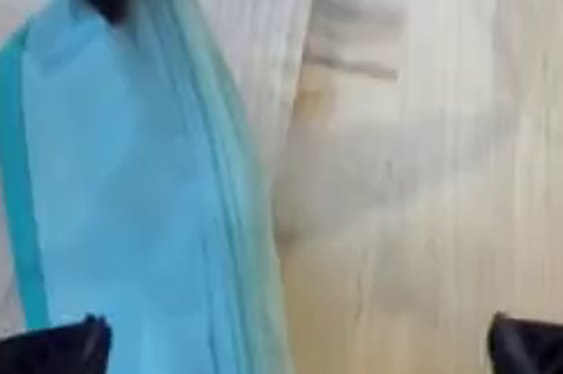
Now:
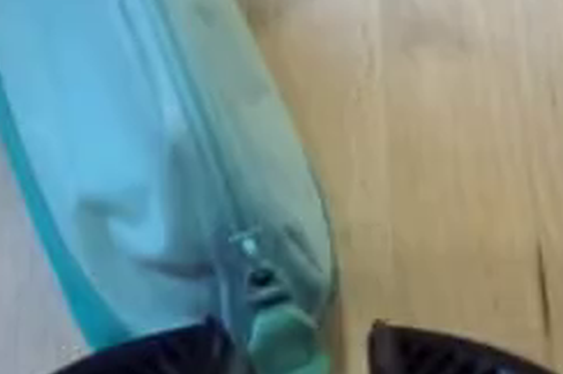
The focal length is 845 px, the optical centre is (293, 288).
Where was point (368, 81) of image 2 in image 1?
[354, 334]
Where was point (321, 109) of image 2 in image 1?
[311, 351]
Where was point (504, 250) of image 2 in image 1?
out of view
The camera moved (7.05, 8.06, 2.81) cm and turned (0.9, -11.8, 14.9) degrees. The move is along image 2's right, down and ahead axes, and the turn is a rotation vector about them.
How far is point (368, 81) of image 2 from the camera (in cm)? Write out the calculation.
Match in image 1: (354, 334)
Lens distortion: small
Without the rotation = (354, 334) rotated by (-0.9, 11.8, -14.9) degrees = (544, 308)
Parallax in y = 308 - 81 = 227 px
Pixels from centre = 308 - 288 = 20 px
Depth = (focal length * move down - pixels from centre * move ahead) / parallax = (845 * 8.06 - 20 * 2.81) / 227 = (6810.7 - 56.2) / 227 = 6754.5 / 227 = 29.8 cm
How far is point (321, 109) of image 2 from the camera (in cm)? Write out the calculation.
Match in image 1: (311, 351)
Lens distortion: small
Without the rotation = (311, 351) rotated by (-0.9, 11.8, -14.9) degrees = (505, 336)
Parallax in y = 336 - 109 = 227 px
Pixels from centre = 336 - 288 = 48 px
Depth = (focal length * move down - pixels from centre * move ahead) / parallax = (845 * 8.06 - 48 * 2.81) / 227 = (6810.7 - 134.88) / 227 = 6675.82 / 227 = 29.4 cm
